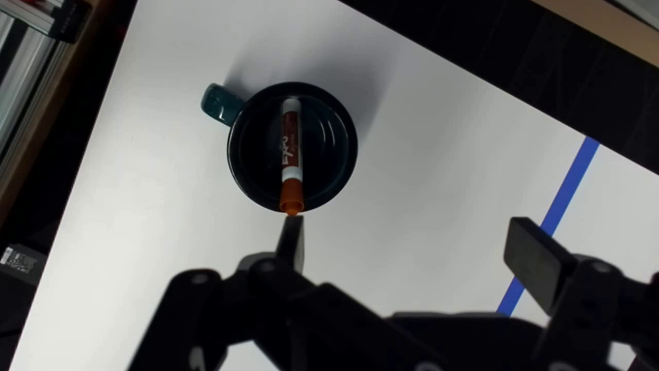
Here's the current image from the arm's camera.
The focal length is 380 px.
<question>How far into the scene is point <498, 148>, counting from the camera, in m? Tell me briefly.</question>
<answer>Point <498, 148> has a depth from the camera of 0.437 meters.</answer>
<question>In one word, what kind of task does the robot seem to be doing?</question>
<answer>Manipulation</answer>
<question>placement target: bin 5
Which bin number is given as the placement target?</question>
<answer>The placement target is bin 5.</answer>
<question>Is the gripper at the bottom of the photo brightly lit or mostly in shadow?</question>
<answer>Mostly in shadow</answer>
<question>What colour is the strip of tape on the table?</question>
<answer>Blue</answer>
